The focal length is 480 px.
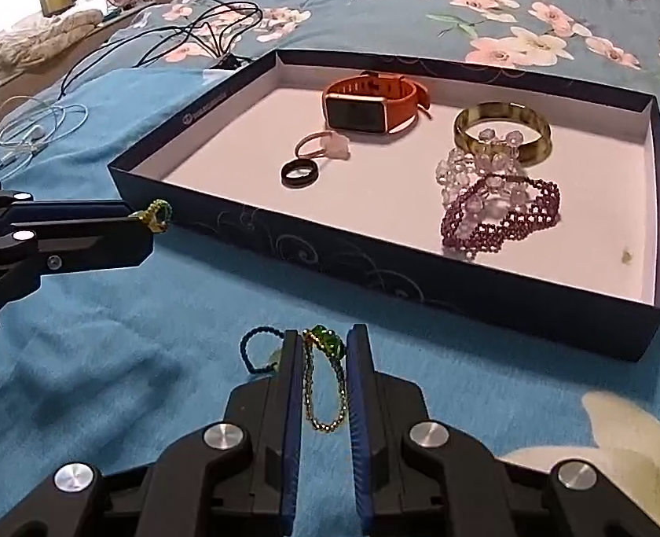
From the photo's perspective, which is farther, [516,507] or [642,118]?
[642,118]

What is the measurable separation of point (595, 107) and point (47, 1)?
2645 mm

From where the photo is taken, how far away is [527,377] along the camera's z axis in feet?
0.55

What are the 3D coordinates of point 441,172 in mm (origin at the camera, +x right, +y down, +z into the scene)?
(61, -52, 257)

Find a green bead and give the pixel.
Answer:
[323,374]

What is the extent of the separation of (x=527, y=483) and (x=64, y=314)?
0.23m

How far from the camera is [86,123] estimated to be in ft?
1.33

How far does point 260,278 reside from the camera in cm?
22.7

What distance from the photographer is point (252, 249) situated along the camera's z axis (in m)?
0.24

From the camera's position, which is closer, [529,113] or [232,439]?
[232,439]

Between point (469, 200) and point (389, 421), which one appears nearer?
point (389, 421)

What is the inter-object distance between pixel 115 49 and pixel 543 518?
109.8 centimetres

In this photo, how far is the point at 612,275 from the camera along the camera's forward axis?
192mm

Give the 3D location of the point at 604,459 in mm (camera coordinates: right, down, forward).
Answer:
(93, 67, 137)

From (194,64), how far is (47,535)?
827mm

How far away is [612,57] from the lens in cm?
52.8

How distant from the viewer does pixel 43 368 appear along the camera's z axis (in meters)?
0.20

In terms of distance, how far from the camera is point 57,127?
41.3 cm
